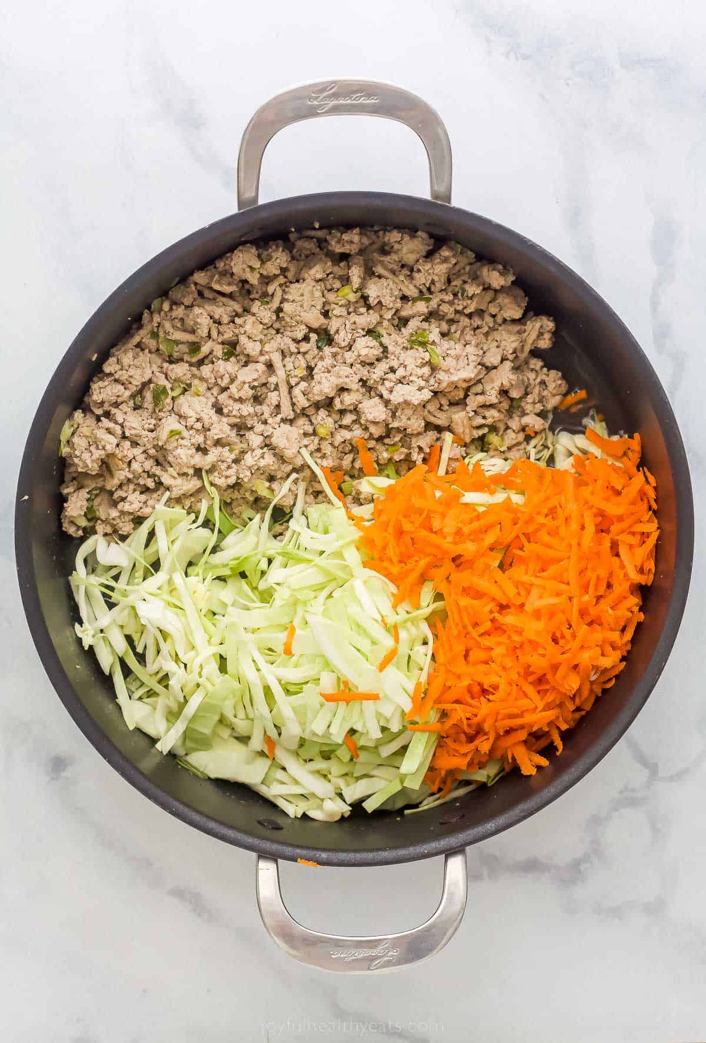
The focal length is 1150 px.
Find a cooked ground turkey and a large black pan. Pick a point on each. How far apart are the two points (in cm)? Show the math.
Cooked ground turkey: at (305, 370), depth ≈ 54.6 cm
Large black pan: at (579, 363), depth ≈ 55.8 cm
Offset across the image ≈ 13.3 cm
Depth offset = 55.8 - 54.6 = 1.2 cm
Total distance = sqrt(offset across the image^2 + depth offset^2) = sqrt(13.3^2 + 1.2^2) = 13.4 cm
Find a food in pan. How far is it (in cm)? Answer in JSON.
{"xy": [353, 530], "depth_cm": 54.9}
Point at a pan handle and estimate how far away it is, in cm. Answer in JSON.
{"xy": [340, 106], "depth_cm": 49.9}
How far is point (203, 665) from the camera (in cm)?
53.9
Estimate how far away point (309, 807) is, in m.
0.54
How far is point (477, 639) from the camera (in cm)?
51.6
